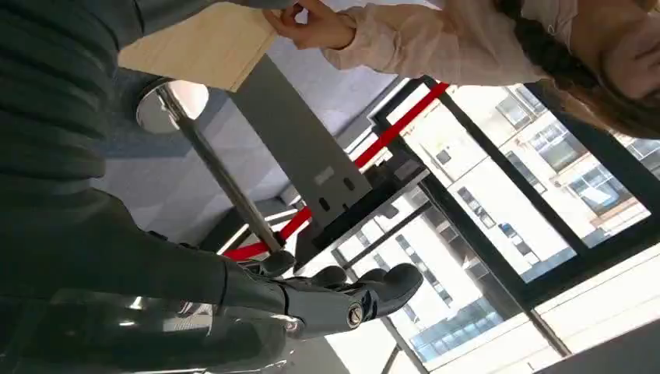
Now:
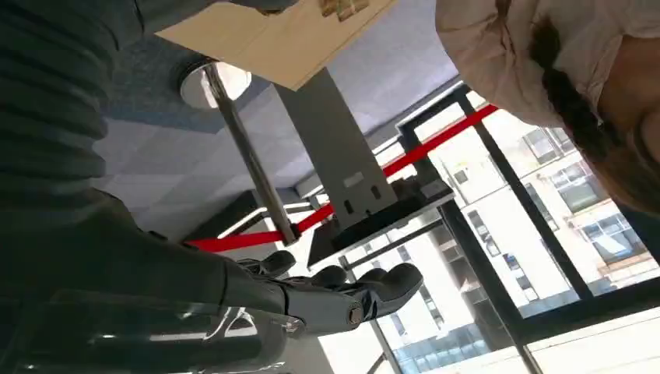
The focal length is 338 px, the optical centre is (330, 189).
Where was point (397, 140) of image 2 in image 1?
[371, 131]
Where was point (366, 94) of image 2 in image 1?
[331, 91]
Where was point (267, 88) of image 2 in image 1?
[226, 101]
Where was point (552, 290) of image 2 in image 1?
[551, 250]
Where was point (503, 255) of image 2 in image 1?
[499, 225]
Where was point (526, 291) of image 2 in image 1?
[527, 256]
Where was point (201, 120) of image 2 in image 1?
[167, 144]
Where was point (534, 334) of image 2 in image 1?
[539, 297]
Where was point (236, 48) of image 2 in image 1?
[148, 52]
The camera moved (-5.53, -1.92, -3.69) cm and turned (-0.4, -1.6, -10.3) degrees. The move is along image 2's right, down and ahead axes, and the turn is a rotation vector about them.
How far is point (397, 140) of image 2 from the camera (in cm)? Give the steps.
Match in image 1: (371, 131)
Lens distortion: small
Corrected for the turn = (371, 131) rotated by (0.4, 1.6, 10.3) degrees = (391, 137)
Disparity in x = 391 - 397 = -6 px, too small to triangulate
Depth ≈ 358.5 cm
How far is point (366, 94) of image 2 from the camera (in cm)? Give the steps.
Match in image 1: (331, 91)
Lens distortion: small
Corrected for the turn = (331, 91) rotated by (0.4, 1.6, 10.3) degrees = (358, 91)
Disparity in x = 358 - 366 = -8 px, too small to triangulate
Depth ≈ 256.1 cm
